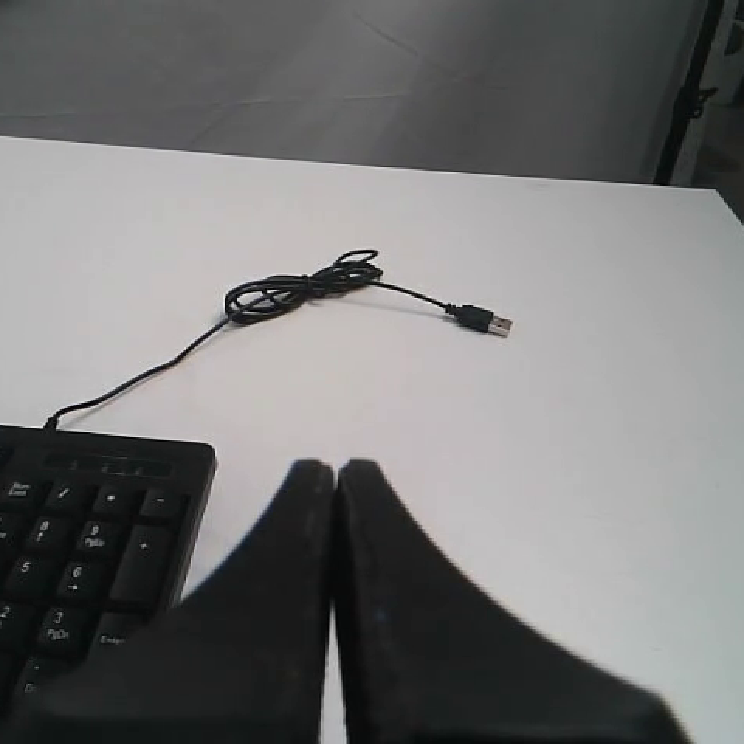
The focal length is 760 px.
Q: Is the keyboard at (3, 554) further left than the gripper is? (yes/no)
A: Yes.
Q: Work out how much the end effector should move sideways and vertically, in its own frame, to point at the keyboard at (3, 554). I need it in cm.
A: Left 11.9 centimetres and down 10.1 centimetres.
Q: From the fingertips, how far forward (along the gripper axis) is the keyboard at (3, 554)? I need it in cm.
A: Roughly 14.2 centimetres.
